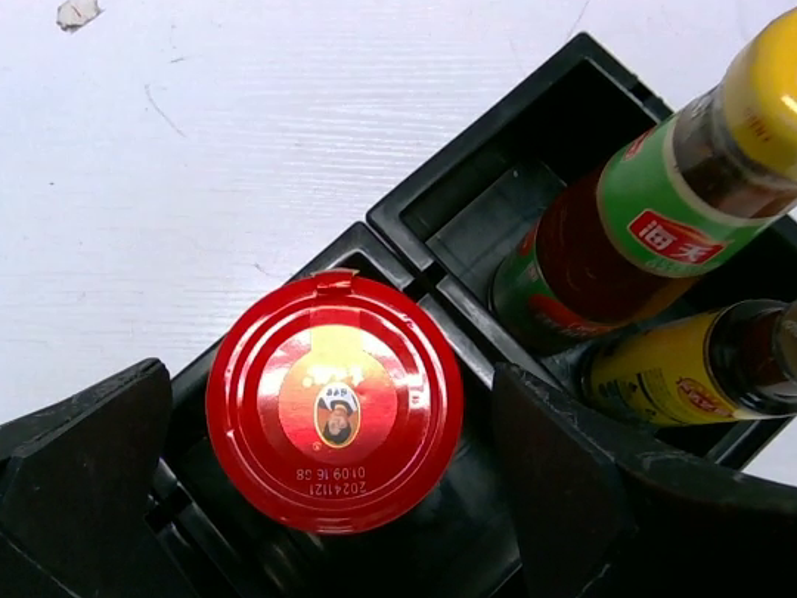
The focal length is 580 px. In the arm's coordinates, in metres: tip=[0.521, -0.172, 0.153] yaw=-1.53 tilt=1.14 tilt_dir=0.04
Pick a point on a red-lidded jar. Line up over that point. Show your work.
Red-lidded jar: at (335, 402)
Spot straight below the gripper: (328, 373)
Offset right in the picture: about 0.002 m
Offset up in the picture: about -0.008 m
Picture right, in the arm's axes = (cos(yaw), sin(yaw)) = (cos(-1.53), sin(-1.53)) = (0.041, -0.999)
Picture up, in the arm's axes = (-sin(yaw), cos(yaw)) = (0.999, 0.041)
Move = offset right * picture right + offset up * picture up = 0.002 * (0.041, -0.999) + (-0.008) * (0.999, 0.041) = (-0.008, -0.002) m
New position = tip + move = (0.521, -0.172) + (-0.008, -0.002) = (0.513, -0.174) m
Length of the move = sqrt((-0.008)^2 + (-0.002)^2) = 0.008 m
Lined up before moving (within 0.02 m)? 0.008 < 0.02, so yes
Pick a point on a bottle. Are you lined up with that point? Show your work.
Bottle: at (682, 198)
Spot straight below the gripper: (328, 373)
Offset right in the picture: about 0.083 m
Offset up in the picture: about 0.037 m
Picture right, in the arm's axes = (cos(yaw), sin(yaw)) = (cos(-1.53), sin(-1.53)) = (0.041, -0.999)
Picture up, in the arm's axes = (-sin(yaw), cos(yaw)) = (0.999, 0.041)
Move = offset right * picture right + offset up * picture up = 0.083 * (0.041, -0.999) + 0.037 * (0.999, 0.041) = (0.040, -0.081) m
New position = tip + move = (0.521, -0.172) + (0.040, -0.081) = (0.561, -0.253) m
Length of the move = sqrt(0.040^2 + (-0.081)^2) = 0.090 m
Lined up (within 0.02 m)? 0.090 >= 0.02, so no
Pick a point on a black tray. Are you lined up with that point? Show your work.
Black tray: at (450, 236)
Spot straight below the gripper: (328, 373)
Offset right in the picture: about 0.057 m
Offset up in the picture: about 0.089 m
Picture right, in the arm's axes = (cos(yaw), sin(yaw)) = (cos(-1.53), sin(-1.53)) = (0.041, -0.999)
Picture up, in the arm's axes = (-sin(yaw), cos(yaw)) = (0.999, 0.041)
Move = offset right * picture right + offset up * picture up = 0.057 * (0.041, -0.999) + 0.089 * (0.999, 0.041) = (0.091, -0.053) m
New position = tip + move = (0.521, -0.172) + (0.091, -0.053) = (0.612, -0.225) m
Length of the move = sqrt(0.091^2 + (-0.053)^2) = 0.105 m
Lined up (within 0.02 m)? 0.105 >= 0.02, so no
